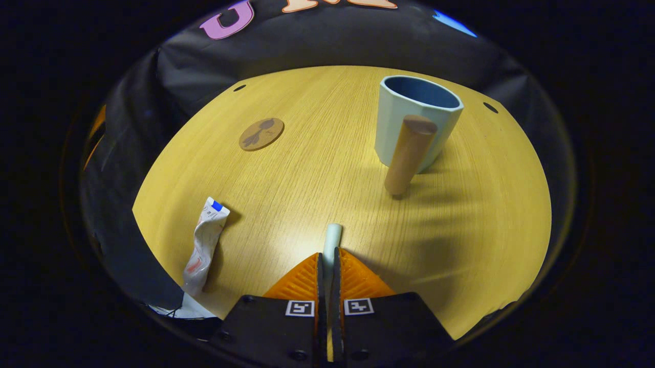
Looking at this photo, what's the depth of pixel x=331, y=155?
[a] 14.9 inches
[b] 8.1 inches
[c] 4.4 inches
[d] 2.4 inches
b
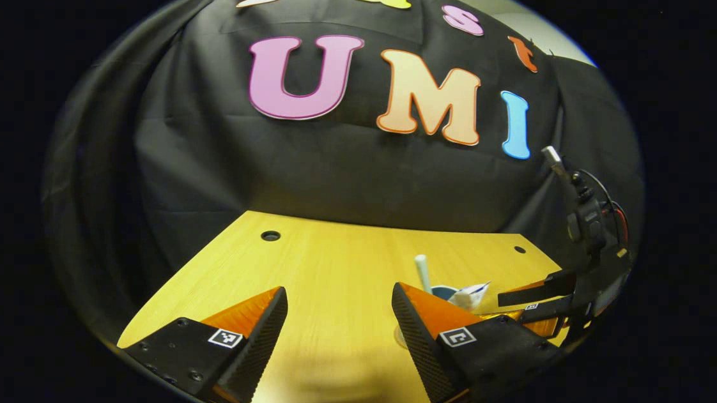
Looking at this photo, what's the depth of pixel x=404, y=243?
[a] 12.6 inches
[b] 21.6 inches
b
